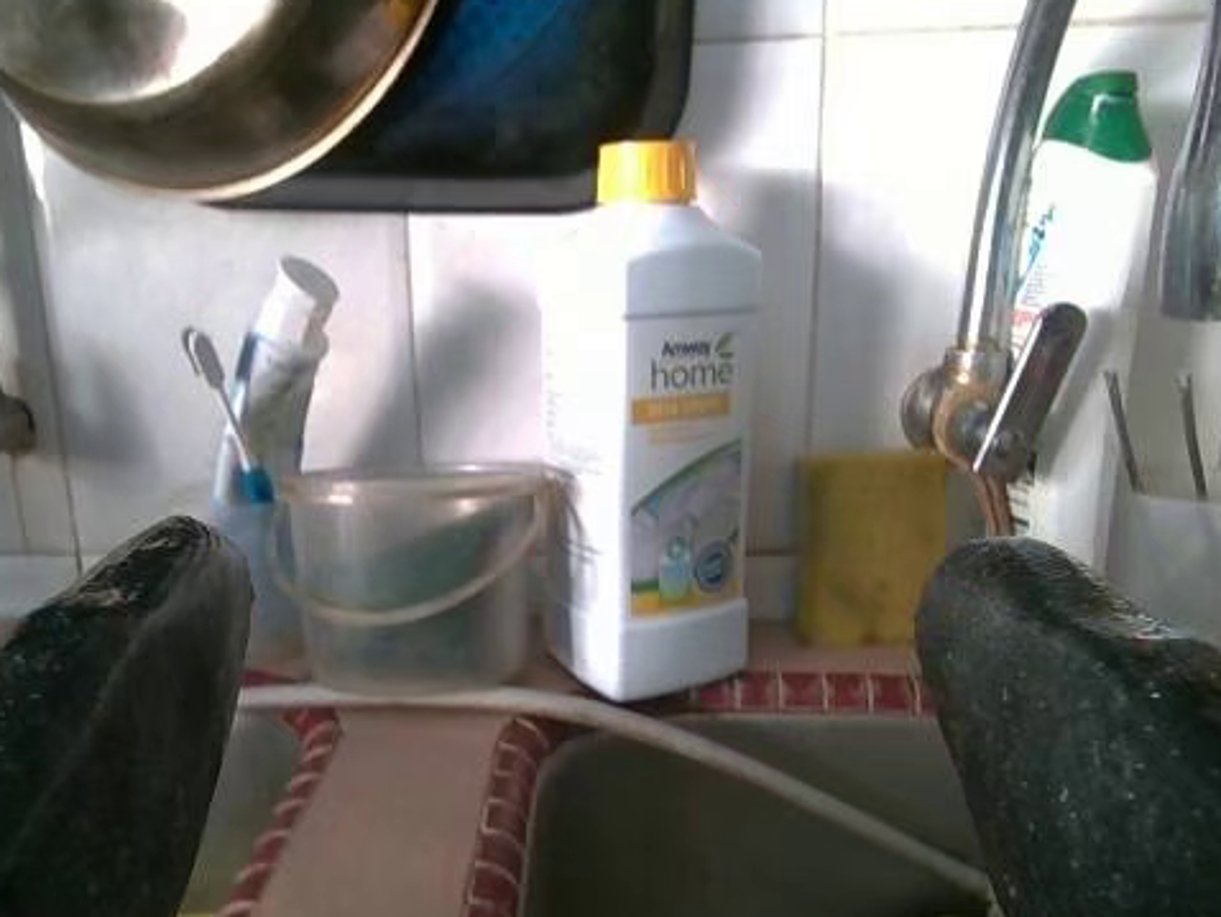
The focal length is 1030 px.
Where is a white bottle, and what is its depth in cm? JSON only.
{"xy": [652, 295], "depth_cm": 38.9}
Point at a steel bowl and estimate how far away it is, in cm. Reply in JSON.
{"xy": [197, 62], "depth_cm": 39.7}
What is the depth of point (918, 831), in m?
0.446
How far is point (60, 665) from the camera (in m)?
0.069
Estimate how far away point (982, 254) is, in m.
0.434
